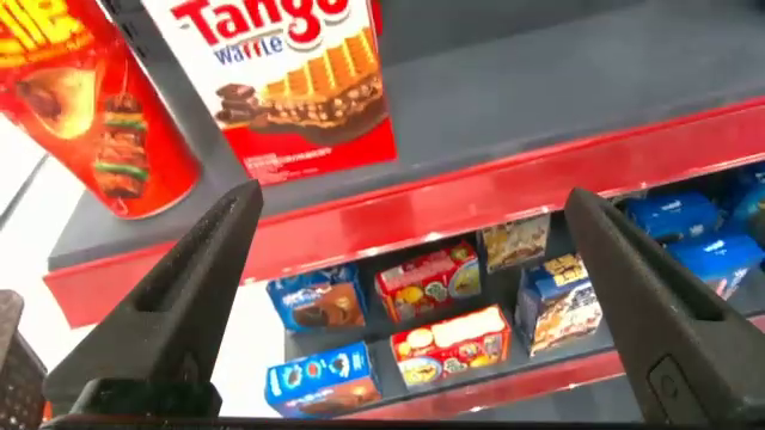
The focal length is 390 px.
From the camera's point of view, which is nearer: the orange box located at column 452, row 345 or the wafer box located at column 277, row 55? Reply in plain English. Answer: Looks like the wafer box.
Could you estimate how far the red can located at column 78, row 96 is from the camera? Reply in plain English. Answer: It's roughly 192 millimetres from the lens.
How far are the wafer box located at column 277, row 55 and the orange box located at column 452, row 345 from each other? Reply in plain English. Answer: ~383 millimetres
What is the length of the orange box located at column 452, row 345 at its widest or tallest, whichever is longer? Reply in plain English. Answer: Estimated 139 millimetres.
